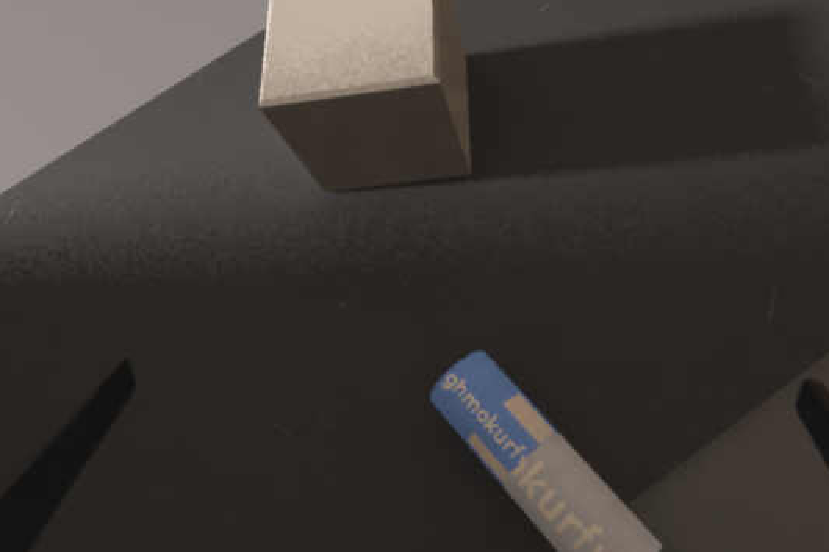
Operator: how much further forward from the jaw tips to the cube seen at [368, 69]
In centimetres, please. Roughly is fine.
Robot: 10 centimetres
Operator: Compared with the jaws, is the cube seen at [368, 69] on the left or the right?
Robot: left
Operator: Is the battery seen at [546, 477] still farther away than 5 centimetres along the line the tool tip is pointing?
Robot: no
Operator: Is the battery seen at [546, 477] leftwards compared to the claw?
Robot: no
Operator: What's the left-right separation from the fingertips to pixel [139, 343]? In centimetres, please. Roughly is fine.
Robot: left by 12 centimetres
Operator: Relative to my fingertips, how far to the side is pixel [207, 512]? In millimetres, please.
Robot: left by 82 millimetres
